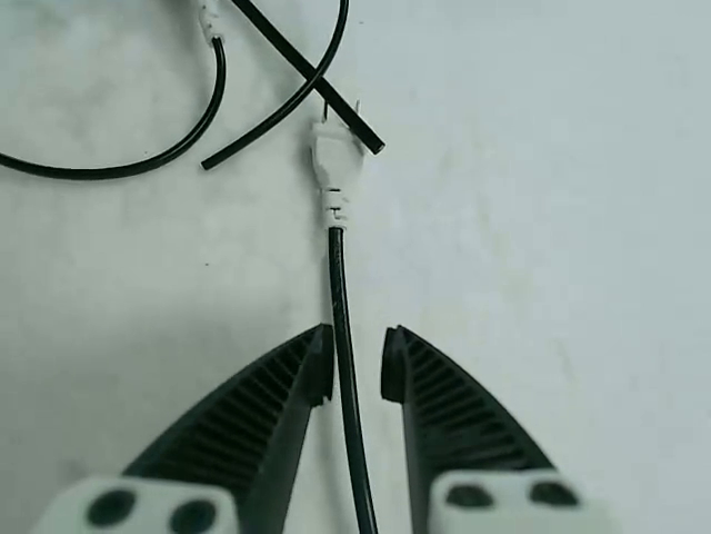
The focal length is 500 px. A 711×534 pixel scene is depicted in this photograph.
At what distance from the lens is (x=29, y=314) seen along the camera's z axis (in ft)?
0.502

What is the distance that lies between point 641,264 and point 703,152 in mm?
79

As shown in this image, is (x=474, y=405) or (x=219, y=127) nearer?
(x=474, y=405)

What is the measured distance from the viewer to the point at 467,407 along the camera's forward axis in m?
0.099

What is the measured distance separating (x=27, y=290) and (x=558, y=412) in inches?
7.15

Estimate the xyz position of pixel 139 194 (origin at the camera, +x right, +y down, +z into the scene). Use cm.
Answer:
(-7.2, -2.3, 17.3)

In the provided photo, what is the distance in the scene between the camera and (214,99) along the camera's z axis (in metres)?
0.183

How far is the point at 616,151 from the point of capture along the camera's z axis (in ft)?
0.757

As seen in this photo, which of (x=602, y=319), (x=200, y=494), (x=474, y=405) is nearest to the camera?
(x=200, y=494)

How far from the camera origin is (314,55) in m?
0.210

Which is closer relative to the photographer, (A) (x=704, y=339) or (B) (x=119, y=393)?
(B) (x=119, y=393)

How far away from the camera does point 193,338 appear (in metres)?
0.162

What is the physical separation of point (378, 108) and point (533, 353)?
11.4cm

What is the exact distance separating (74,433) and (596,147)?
0.231 meters

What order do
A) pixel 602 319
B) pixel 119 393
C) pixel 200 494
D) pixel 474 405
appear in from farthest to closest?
pixel 602 319, pixel 119 393, pixel 474 405, pixel 200 494

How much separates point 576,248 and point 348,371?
0.110m

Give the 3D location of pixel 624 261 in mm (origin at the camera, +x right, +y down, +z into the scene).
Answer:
(115, 1, 211)

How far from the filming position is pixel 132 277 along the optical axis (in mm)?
164

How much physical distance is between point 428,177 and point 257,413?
132 millimetres

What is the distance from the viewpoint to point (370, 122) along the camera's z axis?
205mm

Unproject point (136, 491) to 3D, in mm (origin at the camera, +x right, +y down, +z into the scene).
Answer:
(-31, 34, 75)

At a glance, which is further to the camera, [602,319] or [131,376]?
[602,319]

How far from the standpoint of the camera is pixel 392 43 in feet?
0.729
